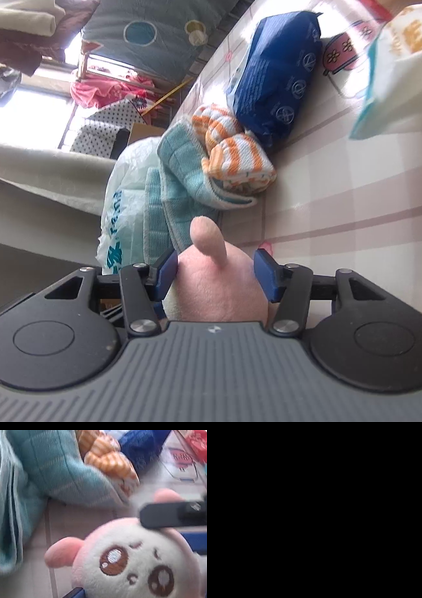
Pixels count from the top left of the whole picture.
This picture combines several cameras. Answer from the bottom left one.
Tell me the distance between the camera and the teal towel at x=43, y=459.
22.1 centimetres
What's the front-to-back distance from point x=20, y=489 to the blue pack at x=144, y=438, relative to the camera?
8.7 centimetres
Camera distance of point x=20, y=578?
19.6 centimetres
please estimate depth for point x=63, y=473
22.0 centimetres
I wonder if point x=168, y=517 is further away from the camera than point x=119, y=479.
no
From where this photo was taken, how far away is point x=81, y=499?
22.9 centimetres
